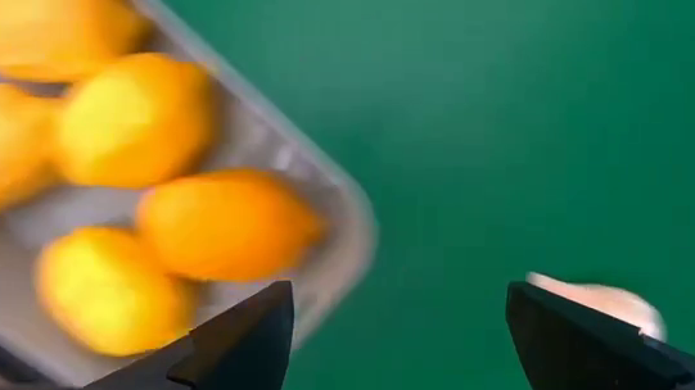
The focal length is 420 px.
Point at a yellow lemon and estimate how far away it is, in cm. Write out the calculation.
Position in the image: (120, 305)
Endpoints: (72, 336), (149, 255)
Size in pixels = sqrt((149 - 72)**2 + (336 - 255)**2) = 112 px
Real size ~ 4.6 cm
Depth = focal length * real size / size in pixels = 420 * 4.6 / 112 = 17.2 cm
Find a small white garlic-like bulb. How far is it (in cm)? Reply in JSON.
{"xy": [610, 300], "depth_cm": 21.7}
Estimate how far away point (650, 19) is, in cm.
20.8
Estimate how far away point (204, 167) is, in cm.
20.6
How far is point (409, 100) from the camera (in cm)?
20.8
